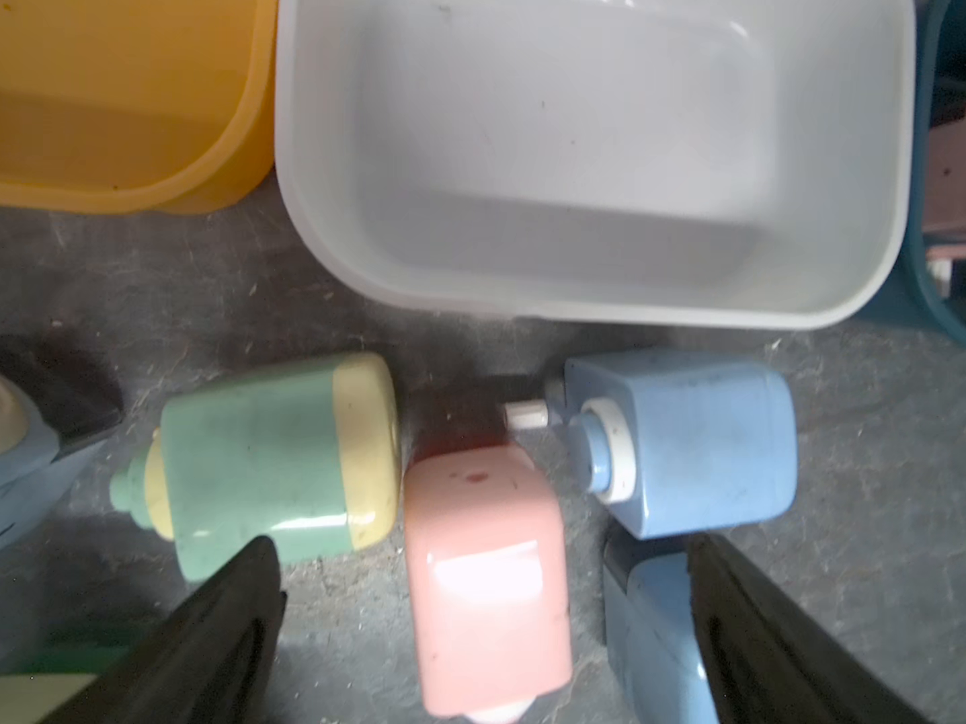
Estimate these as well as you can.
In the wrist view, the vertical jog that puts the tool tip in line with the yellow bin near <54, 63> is 89 mm up.
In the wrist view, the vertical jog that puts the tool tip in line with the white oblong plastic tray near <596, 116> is 67 mm up.
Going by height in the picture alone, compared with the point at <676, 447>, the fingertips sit lower.
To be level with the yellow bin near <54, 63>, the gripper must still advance 150 mm.
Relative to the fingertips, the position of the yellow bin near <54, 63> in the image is higher.
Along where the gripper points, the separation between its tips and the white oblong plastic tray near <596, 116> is 181 mm.
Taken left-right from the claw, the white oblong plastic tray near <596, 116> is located 60 mm to the right.
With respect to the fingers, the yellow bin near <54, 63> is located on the left.
